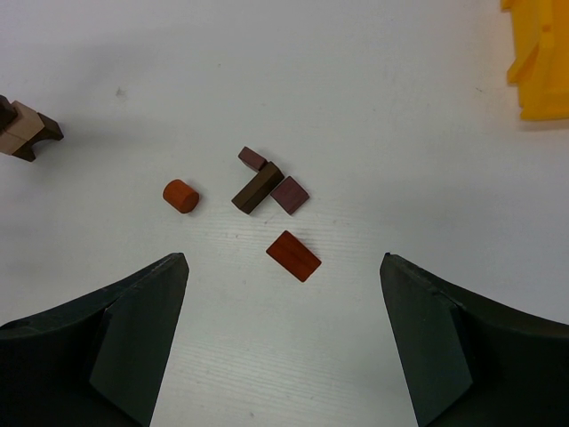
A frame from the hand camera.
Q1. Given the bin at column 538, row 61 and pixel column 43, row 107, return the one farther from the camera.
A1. pixel column 43, row 107

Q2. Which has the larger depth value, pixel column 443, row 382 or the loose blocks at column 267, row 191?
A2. the loose blocks at column 267, row 191

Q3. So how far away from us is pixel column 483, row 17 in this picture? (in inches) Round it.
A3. 15 in

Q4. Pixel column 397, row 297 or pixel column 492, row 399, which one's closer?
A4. pixel column 492, row 399

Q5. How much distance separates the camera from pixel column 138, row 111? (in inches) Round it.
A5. 18 in

